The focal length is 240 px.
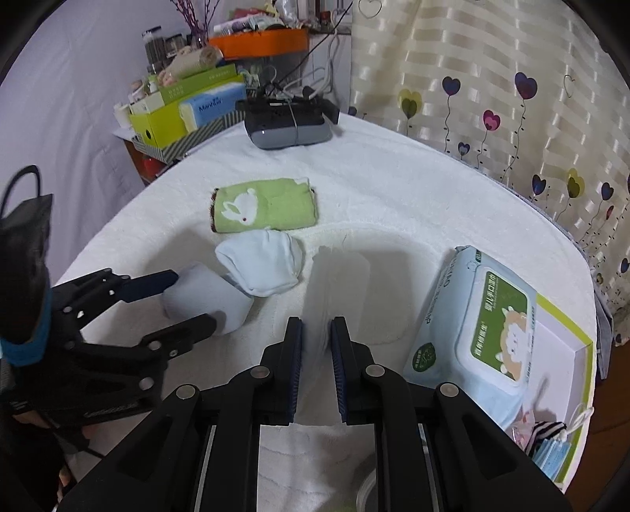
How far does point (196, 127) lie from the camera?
15.18 inches

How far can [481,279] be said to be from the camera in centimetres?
15.0

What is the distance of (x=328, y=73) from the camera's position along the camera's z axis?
53.7cm

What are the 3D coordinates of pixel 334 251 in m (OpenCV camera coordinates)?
(0.020, -0.012, 0.232)

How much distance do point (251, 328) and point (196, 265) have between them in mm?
71

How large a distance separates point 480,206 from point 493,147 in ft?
0.99

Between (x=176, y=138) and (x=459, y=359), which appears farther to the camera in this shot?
(x=176, y=138)

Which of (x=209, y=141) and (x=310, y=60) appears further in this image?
(x=310, y=60)

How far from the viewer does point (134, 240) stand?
10.05 inches

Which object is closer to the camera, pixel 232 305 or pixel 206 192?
pixel 232 305

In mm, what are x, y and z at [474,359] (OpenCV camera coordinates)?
(94, 56, 111)

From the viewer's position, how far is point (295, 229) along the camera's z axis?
0.26 m

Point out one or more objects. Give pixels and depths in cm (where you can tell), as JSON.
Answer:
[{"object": "white fleecy blanket", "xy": [393, 189], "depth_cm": 29.5}, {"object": "folded green rabbit towel", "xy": [263, 204], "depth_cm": 24.0}, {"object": "green-rimmed white tray", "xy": [571, 355]}, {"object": "thin white cloth", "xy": [315, 339]}]

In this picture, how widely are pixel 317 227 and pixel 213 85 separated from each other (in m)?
0.45

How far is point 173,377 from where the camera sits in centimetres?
16.8

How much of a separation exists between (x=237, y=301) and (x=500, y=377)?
0.19 metres

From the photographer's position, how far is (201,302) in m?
0.17

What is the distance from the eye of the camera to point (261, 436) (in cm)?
14.6
